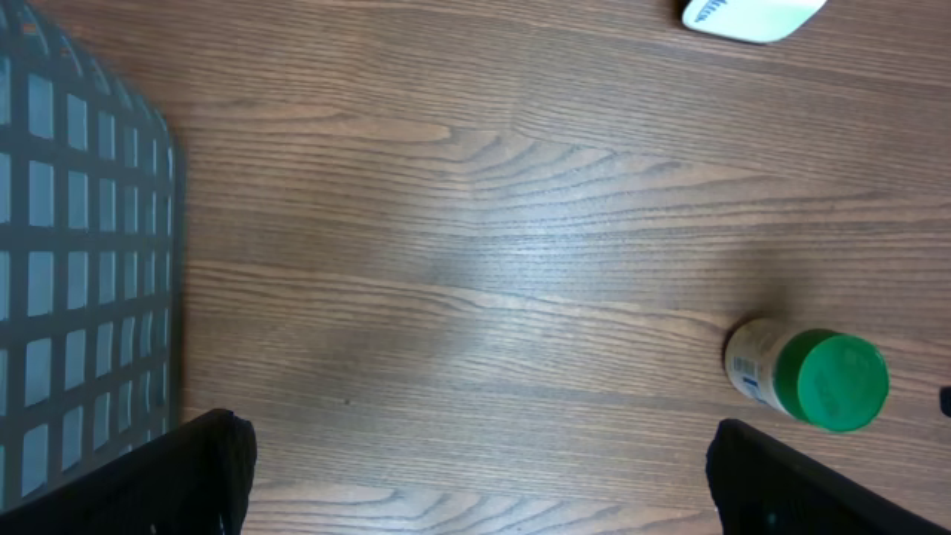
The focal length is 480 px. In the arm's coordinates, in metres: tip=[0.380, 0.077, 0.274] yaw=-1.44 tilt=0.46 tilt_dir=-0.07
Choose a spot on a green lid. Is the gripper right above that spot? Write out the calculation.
Green lid: at (829, 366)
Going straight down, the gripper lands at: (440, 312)
Gap right in the image ~ 0.234 m
Gap up in the image ~ -0.024 m
Image right, in the arm's axes = (cos(yaw), sin(yaw)) = (cos(-1.44), sin(-1.44)) = (0.130, -0.991)
Image up, in the arm's axes = (-sin(yaw), cos(yaw)) = (0.991, 0.130)
Move = gap right * image right + gap up * image up = 0.234 * (0.130, -0.991) + (-0.024) * (0.991, 0.130) = (0.007, -0.235) m
Target = tip + move = (0.380, 0.077) + (0.007, -0.235) = (0.387, -0.158) m
Length of the move = sqrt(0.007**2 + (-0.235)**2) = 0.235 m
Lined up (within 0.02 m)? 0.235 >= 0.02, so no
